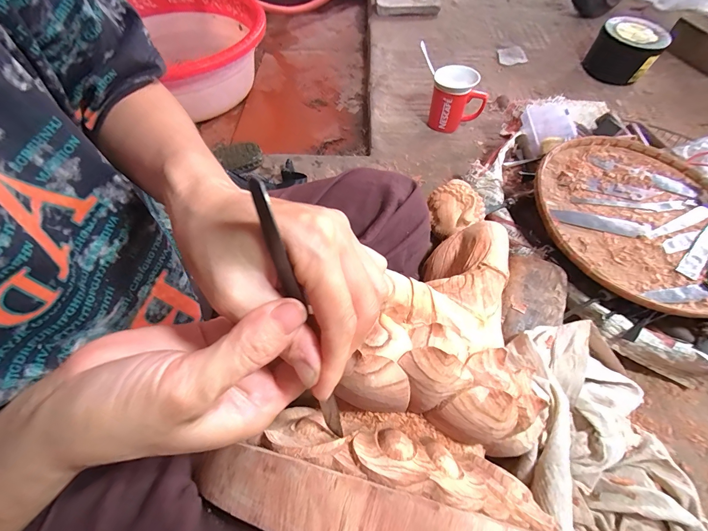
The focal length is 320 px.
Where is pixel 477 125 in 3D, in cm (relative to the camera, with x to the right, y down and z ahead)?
(27.8, -31.5, 72.3)

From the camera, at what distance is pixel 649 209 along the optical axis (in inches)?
18.27

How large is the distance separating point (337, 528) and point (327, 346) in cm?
8.3

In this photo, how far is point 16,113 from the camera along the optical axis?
0.530 feet

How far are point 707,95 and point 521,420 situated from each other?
3.623ft

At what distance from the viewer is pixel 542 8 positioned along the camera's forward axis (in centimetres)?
112.8

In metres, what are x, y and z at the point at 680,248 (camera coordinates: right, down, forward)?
(0.439, -0.023, 0.430)

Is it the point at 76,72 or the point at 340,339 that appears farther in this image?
the point at 76,72

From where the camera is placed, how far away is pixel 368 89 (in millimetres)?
818

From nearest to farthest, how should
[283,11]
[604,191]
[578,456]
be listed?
[578,456]
[604,191]
[283,11]

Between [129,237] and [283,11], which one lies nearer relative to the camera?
[129,237]

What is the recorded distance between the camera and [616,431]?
297mm

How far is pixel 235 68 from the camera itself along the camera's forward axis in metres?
0.762

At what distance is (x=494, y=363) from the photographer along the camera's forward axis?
0.208 meters

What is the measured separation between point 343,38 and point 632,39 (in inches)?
31.42

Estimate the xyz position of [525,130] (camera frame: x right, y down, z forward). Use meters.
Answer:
(0.326, -0.256, 0.610)

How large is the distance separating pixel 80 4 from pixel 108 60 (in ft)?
0.113

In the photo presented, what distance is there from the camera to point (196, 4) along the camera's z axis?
0.913 metres

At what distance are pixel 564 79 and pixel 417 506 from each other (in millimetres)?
1023

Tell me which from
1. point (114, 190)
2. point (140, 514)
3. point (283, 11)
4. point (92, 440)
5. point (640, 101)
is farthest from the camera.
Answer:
point (283, 11)

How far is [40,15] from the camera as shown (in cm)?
18.5

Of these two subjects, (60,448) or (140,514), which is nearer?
(60,448)

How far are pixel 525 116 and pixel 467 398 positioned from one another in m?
0.599
